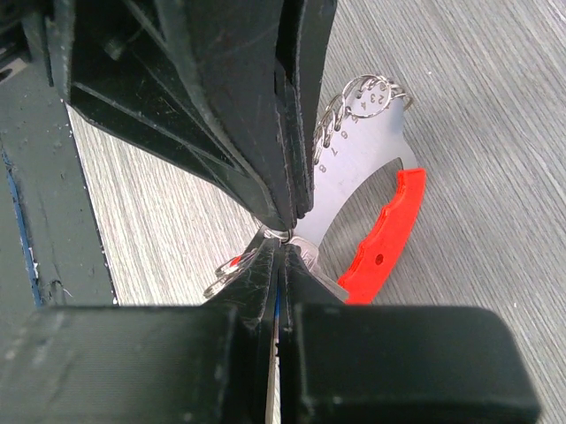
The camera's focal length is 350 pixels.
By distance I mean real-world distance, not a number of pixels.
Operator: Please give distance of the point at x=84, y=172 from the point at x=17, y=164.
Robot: 6.2 centimetres
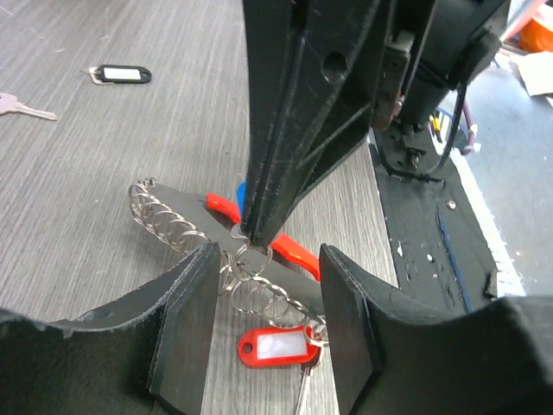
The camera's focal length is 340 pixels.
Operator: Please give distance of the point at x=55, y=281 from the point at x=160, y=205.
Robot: 7.7 centimetres
